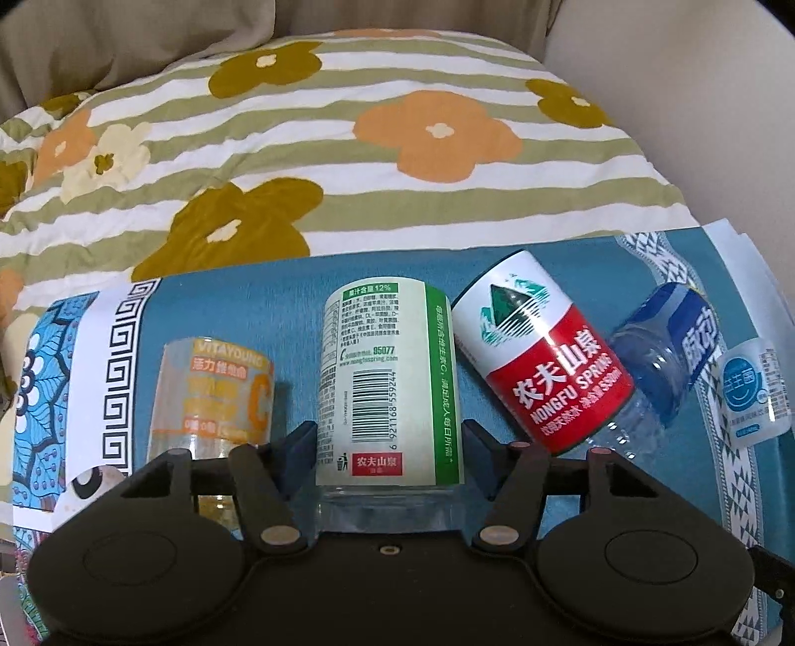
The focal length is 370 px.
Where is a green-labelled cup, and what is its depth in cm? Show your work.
Location: (390, 383)
Endpoints: (319, 404), (458, 404)
Apparent size = 458 - 319 = 139 px
True size ≈ 5.1 cm
Distance from the camera = focal length * true size / apparent size = 370 * 5.1 / 139 = 13.6 cm
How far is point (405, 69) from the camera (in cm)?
64.7
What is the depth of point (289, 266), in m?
0.24
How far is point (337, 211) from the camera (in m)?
0.49
